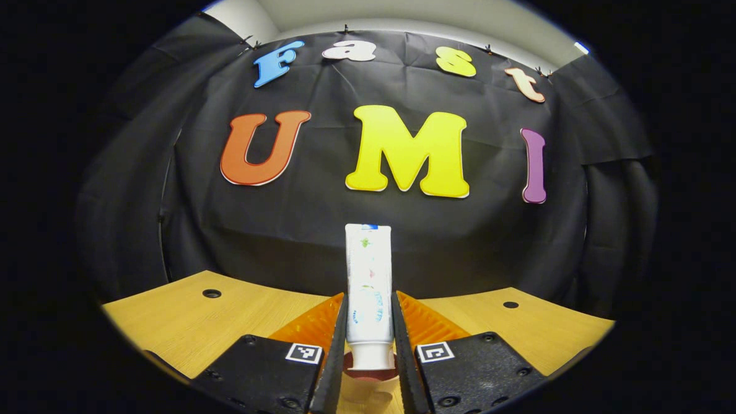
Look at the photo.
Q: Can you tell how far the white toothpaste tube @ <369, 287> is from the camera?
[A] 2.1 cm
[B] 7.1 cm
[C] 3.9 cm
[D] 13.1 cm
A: D
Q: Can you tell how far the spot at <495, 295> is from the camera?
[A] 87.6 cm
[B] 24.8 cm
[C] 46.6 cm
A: C
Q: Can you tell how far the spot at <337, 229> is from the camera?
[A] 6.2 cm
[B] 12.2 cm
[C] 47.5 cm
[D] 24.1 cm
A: C
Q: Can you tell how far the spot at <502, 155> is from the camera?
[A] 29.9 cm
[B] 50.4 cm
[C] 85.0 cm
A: B
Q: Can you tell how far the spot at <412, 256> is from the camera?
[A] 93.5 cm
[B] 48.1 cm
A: B
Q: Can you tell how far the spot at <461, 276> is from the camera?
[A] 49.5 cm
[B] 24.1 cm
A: A
